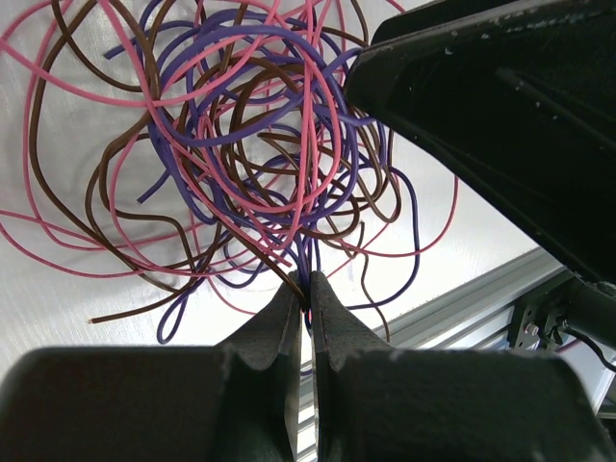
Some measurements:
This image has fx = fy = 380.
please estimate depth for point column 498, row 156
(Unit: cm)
About 8.6 cm.
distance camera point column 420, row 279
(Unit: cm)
About 25.6 cm.
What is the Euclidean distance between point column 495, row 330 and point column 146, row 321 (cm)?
About 32.3 cm.
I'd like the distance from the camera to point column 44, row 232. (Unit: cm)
About 13.5 cm.
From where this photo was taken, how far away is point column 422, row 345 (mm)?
About 290 mm.
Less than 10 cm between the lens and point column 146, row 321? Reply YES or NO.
NO.
